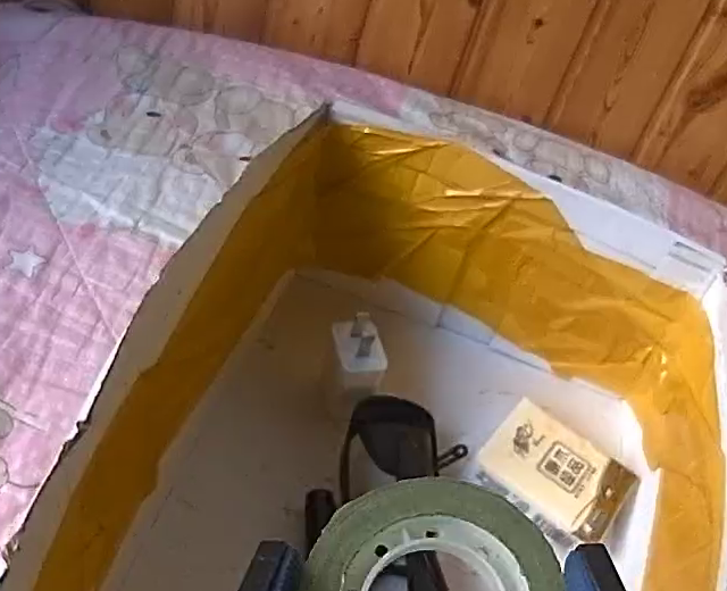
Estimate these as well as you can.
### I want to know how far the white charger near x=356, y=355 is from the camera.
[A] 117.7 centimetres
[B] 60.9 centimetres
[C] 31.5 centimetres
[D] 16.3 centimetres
C

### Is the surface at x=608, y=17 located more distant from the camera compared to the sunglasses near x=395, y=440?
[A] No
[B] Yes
B

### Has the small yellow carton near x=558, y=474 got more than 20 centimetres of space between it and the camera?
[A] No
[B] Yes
B

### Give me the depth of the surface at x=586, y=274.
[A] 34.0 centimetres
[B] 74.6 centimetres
A

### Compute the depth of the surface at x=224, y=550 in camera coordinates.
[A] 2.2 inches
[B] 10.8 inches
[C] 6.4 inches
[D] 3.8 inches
B

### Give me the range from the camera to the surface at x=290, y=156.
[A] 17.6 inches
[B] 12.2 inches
B

